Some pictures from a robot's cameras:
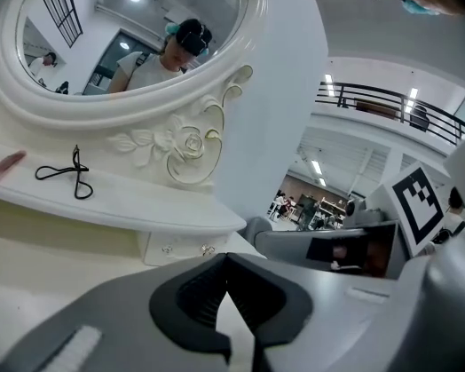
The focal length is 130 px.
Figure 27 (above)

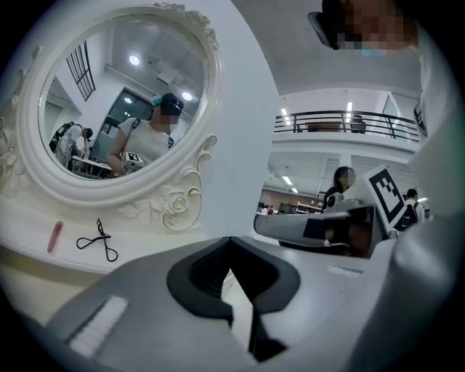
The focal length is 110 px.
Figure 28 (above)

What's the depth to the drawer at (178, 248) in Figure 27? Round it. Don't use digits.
Seven inches.

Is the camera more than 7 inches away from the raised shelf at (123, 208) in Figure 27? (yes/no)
No.

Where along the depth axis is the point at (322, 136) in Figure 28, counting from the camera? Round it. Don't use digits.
Seventy-five inches.

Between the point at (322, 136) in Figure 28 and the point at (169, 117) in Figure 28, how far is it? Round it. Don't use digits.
One hundred fourteen inches.

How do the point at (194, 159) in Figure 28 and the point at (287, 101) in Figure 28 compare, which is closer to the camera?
The point at (194, 159) in Figure 28.

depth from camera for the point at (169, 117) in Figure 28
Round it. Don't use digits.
Ten inches.

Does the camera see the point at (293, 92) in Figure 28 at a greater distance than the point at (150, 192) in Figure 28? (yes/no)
Yes.

